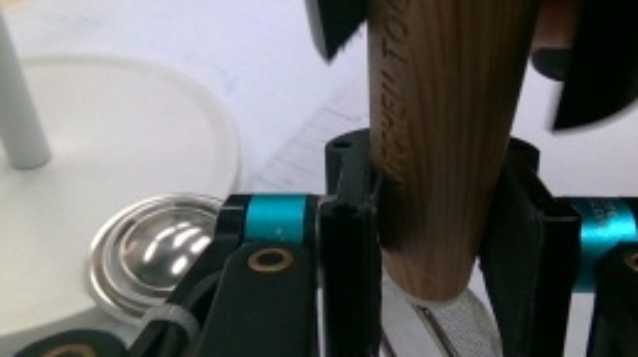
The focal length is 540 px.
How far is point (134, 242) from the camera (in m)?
0.236
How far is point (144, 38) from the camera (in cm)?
39.6
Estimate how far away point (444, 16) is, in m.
0.071
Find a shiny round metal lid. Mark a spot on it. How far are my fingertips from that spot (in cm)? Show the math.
Where the fingertips would meet: pixel (420, 185), depth ≈ 11.4 cm
Shiny round metal lid: pixel (153, 254), depth ≈ 23.2 cm
Ahead = object depth − fingertip depth = 23.2 − 11.4 = 11.8 cm
Right of the fingertips ≈ -10.6 cm
Down from the fingertips ≈ 3.8 cm
Straight-line distance = √(ahead² + right² + down²) = √(11.8² + (-10.6)² + 3.8²) = 16.3 cm
